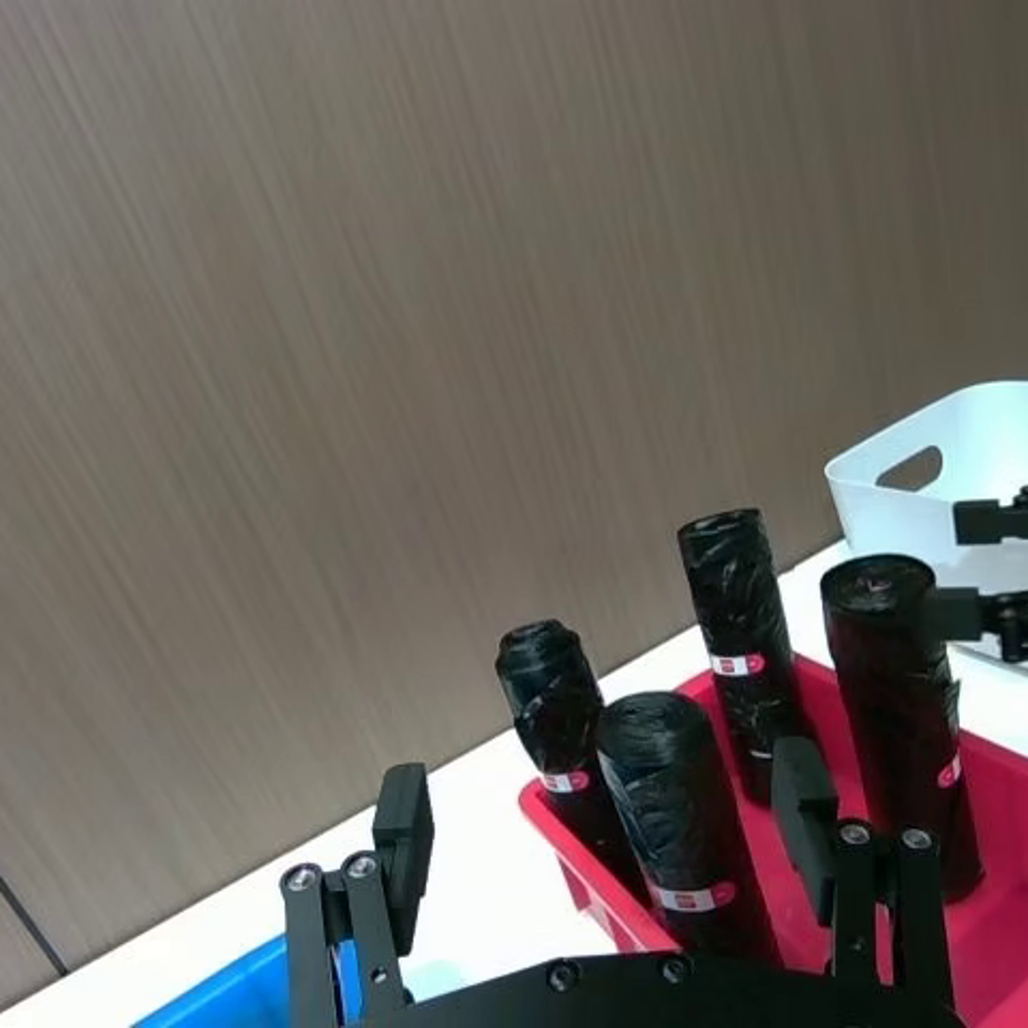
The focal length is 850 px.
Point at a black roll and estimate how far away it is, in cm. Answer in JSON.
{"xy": [656, 739], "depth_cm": 29.6}
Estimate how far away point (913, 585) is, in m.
0.337
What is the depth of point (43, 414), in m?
0.459
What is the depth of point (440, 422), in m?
0.560
